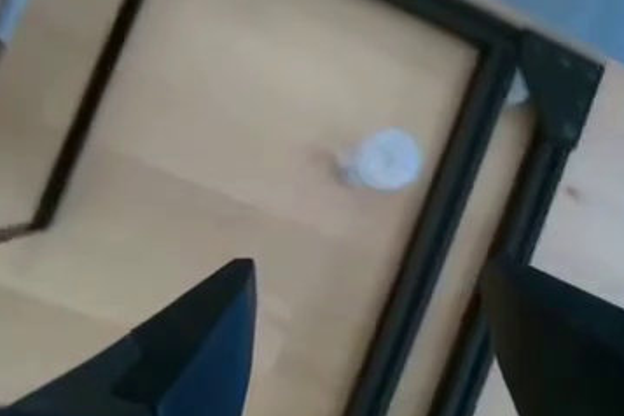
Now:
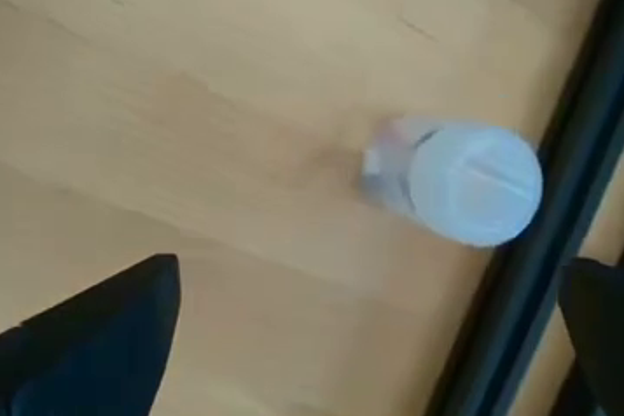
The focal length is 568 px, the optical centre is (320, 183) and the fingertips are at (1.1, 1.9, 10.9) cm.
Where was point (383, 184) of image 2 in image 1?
[347, 171]
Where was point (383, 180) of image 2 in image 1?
[347, 169]
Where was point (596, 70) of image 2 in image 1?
[468, 106]
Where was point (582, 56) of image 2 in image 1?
[463, 98]
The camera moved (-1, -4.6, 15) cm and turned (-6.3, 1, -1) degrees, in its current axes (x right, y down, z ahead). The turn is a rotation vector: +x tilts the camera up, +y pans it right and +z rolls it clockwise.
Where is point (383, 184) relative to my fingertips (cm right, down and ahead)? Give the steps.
Match in image 1: (347, 171)
Lens distortion: small
Without the rotation = (347, 171) rotated by (6.3, -1, 1) degrees = (338, 109)
Shift in y = 109 - 184 = -75 px
Pixels from centre = 109 - 183 = -74 px
Depth = (focal length * move down - pixels from centre * move ahead) / shift = (568 * (-4.6) - (-74) * 15) / (-75) = (-2612.8 - (-1110)) / (-75) = -1502.8 / (-75) = 20.0 cm
Right of the camera = (x - centre x) * depth / focal length = (383 - 320) * 20.0 / 568 = 2.2 cm
Down from the camera = (y - centre y) * depth / focal length = (184 - 183) * 20.0 / 568 = 0.0 cm
Offset = (right, down, depth) - fingertips = (2.2, 0.0, 20.0) - (1.1, 1.9, 10.9) = (1.1, -1.9, 9.1) cm
Would the fingertips close on that exact spot? no
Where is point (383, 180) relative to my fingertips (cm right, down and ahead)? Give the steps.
Match in image 1: (347, 169)
Lens distortion: small
Without the rotation = (347, 169) rotated by (6.3, -1, 1) degrees = (338, 107)
Shift in y = 107 - 180 = -73 px
Pixels from centre = 107 - 183 = -76 px
Depth = (focal length * move down - pixels from centre * move ahead) / shift = (568 * (-4.6) - (-76) * 15) / (-73) = (-2612.8 - (-1140)) / (-73) = -1472.8 / (-73) = 20.2 cm
Right of the camera = (x - centre x) * depth / focal length = (383 - 320) * 20.2 / 568 = 2.2 cm
Down from the camera = (y - centre y) * depth / focal length = (180 - 183) * 20.2 / 568 = -0.1 cm
Offset = (right, down, depth) - fingertips = (2.2, -0.1, 20.2) - (1.1, 1.9, 10.9) = (1.1, -2.0, 9.3) cm
Would the fingertips close on that exact spot? no
